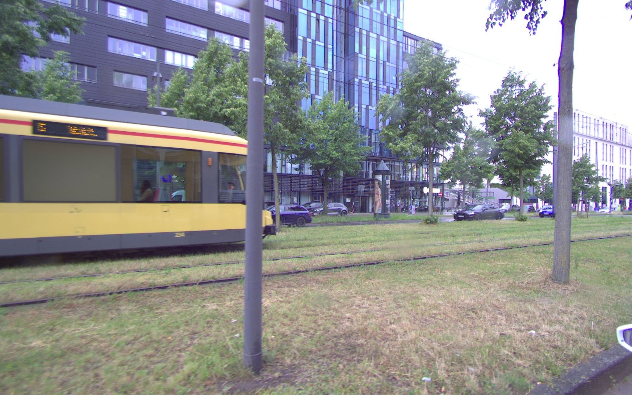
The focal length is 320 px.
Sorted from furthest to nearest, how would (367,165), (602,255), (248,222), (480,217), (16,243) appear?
(367,165) → (480,217) → (602,255) → (16,243) → (248,222)

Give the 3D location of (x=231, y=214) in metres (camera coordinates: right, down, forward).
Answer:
(-2.24, 0.35, 8.33)

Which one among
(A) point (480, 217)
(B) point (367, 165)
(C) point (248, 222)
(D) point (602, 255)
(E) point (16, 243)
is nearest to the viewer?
(C) point (248, 222)

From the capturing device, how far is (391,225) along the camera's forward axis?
56.5ft

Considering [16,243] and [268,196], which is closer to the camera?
[16,243]

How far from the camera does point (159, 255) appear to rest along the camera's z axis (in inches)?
297

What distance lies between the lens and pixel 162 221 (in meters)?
7.51

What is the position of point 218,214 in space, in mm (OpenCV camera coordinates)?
(-2528, 361, 8159)

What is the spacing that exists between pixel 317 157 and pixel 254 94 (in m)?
25.0

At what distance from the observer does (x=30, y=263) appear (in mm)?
6536

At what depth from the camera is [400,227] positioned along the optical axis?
16.1m

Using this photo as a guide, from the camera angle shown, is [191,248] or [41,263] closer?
[41,263]

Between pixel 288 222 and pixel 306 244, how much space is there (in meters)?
0.81

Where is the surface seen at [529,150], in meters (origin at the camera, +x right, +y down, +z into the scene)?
(15.93, -3.59, 24.45)

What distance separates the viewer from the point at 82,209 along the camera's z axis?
6734 mm

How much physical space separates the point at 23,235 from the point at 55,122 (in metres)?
2.21

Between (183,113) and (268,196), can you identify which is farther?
(268,196)

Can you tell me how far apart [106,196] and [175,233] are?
1584 millimetres

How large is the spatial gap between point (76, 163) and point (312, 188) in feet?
125

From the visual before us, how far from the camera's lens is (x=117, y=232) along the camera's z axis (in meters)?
7.07

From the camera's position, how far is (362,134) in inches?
1081

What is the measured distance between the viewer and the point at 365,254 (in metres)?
8.06

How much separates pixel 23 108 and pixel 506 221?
23.3 metres
